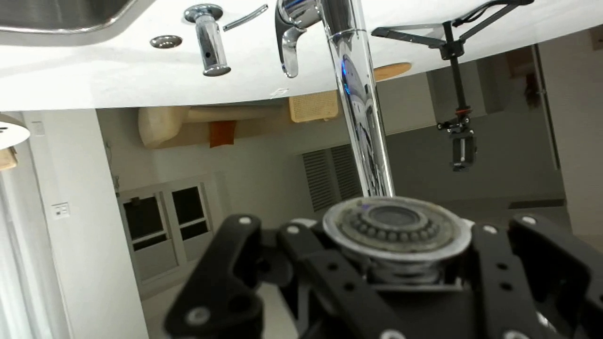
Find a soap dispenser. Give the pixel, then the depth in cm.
[210, 43], 44.8 centimetres
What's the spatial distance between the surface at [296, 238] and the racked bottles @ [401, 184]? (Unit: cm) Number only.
Not in this picture
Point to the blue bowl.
Not in the image
